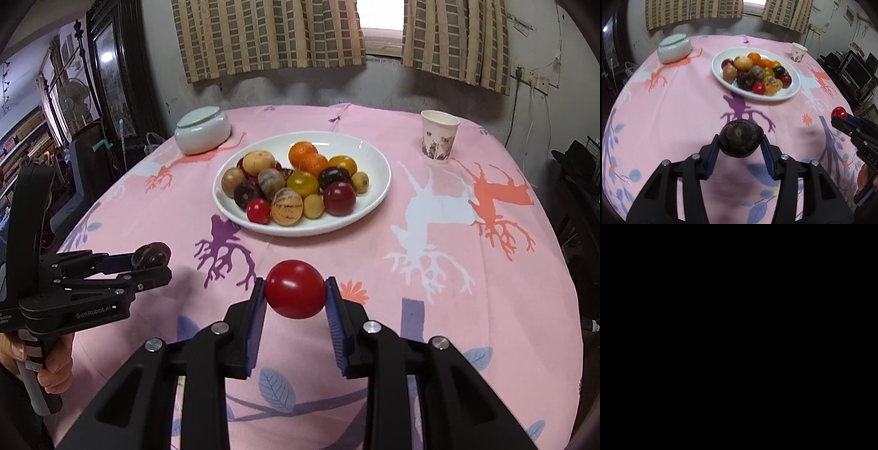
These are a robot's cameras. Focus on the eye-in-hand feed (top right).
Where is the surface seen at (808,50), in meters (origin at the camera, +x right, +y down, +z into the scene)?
(0.818, -0.696, 0.925)

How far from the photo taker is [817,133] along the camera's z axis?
20.5cm

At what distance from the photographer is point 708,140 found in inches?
6.85

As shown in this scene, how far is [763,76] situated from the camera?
225 mm

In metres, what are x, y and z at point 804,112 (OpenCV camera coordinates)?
(0.167, 0.007, 0.240)

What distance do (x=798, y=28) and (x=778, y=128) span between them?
1000 mm

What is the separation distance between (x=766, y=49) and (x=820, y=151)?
0.437 meters

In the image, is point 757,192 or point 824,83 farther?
point 824,83

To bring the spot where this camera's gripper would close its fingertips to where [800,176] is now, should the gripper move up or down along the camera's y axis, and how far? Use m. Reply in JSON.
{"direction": "down", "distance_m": 0.018}

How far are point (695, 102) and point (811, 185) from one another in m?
0.230

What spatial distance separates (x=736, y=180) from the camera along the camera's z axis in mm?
141

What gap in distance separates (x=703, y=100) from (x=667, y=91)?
0.348ft

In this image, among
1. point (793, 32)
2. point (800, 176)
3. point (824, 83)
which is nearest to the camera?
point (800, 176)

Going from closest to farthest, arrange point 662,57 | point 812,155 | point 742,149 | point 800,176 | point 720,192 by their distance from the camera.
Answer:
point 800,176 < point 742,149 < point 720,192 < point 812,155 < point 662,57

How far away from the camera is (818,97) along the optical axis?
0.919 ft

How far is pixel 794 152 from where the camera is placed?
6.96 inches

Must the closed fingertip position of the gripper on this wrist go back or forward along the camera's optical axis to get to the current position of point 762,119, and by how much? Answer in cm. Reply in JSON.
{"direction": "forward", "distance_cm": 8.0}

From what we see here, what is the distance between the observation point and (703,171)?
0.211 ft

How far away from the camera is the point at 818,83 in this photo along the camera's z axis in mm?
321

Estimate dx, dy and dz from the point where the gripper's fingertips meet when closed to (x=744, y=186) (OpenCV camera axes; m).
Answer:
(0.007, 0.088, 0.006)

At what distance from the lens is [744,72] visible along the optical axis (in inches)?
8.66

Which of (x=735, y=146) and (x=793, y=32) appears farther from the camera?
(x=793, y=32)

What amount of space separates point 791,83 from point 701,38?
473mm

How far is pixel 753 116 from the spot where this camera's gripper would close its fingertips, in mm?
89

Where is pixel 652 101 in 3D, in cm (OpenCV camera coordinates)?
(-21.5, -2.0, 19.5)

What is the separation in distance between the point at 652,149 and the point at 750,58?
33.1cm
